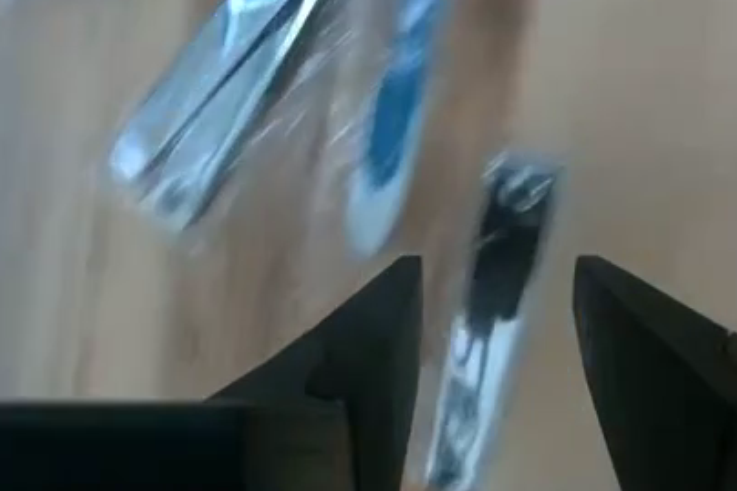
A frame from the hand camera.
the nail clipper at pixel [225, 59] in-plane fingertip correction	left by 2.5 inches, up by 1.3 inches
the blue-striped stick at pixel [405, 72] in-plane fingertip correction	left by 0.9 inches, up by 1.2 inches
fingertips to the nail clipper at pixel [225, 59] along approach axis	1.7 inches
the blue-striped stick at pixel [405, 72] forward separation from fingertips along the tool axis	1.7 inches
